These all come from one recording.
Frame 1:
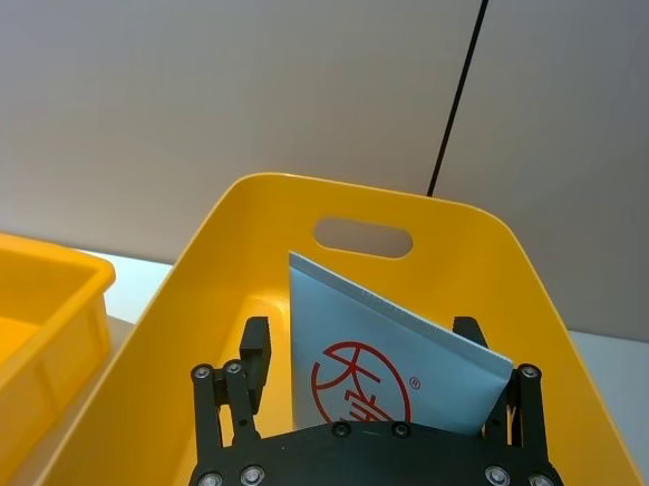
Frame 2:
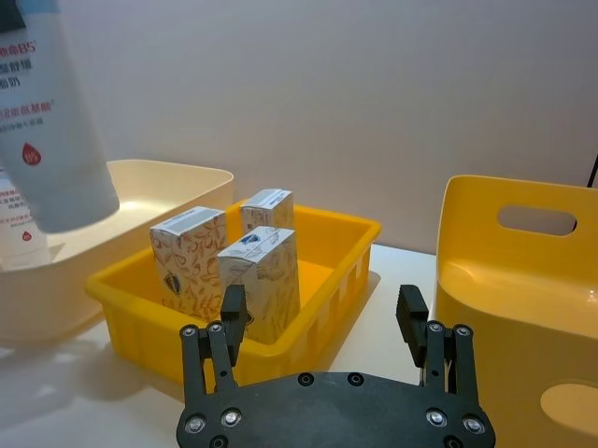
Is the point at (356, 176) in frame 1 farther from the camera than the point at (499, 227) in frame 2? no
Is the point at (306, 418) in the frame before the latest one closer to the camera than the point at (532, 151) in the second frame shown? yes
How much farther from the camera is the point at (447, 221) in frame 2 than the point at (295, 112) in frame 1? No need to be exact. 105 mm
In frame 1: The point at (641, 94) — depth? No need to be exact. 288 mm
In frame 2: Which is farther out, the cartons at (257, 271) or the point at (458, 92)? the point at (458, 92)
